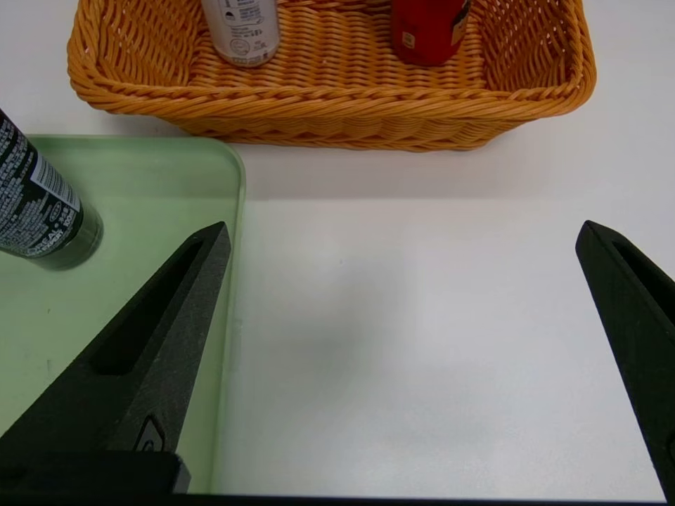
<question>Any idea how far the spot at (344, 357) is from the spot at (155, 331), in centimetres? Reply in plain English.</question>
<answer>Going straight from the spot at (344, 357) to the spot at (155, 331) covers 20.6 centimeters.</answer>
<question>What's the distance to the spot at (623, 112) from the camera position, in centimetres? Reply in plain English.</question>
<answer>The distance between the camera and the spot at (623, 112) comes out to 35.1 centimeters.</answer>
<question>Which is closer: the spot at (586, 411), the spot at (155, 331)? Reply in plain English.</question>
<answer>Out of the spot at (586, 411) and the spot at (155, 331), closest to the camera is the spot at (155, 331).</answer>
